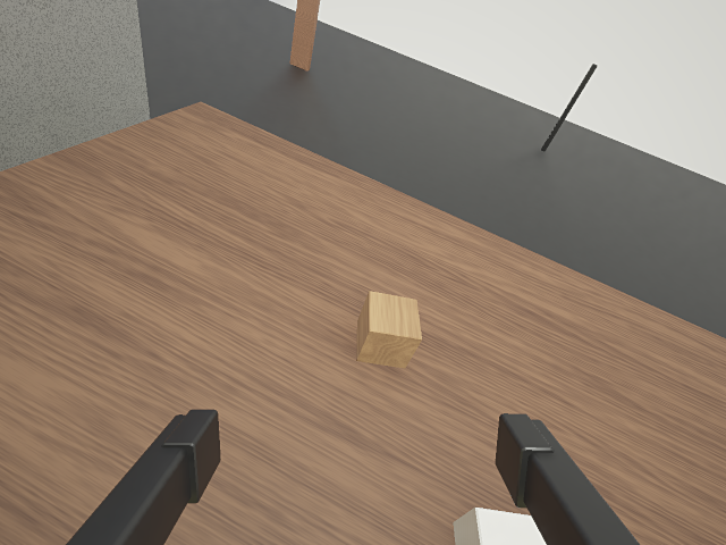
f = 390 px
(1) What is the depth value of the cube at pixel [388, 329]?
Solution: 0.235 meters.
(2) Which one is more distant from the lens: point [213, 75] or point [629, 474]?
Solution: Point [213, 75].
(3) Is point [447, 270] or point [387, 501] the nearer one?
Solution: Point [387, 501].
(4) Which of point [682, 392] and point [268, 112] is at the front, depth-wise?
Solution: Point [682, 392].
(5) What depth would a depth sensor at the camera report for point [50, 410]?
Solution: 0.188 meters.
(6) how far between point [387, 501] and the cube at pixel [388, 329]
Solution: 0.089 meters.
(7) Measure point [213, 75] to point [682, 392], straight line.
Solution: 2.877 meters.
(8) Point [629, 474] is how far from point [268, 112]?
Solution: 2.468 meters.
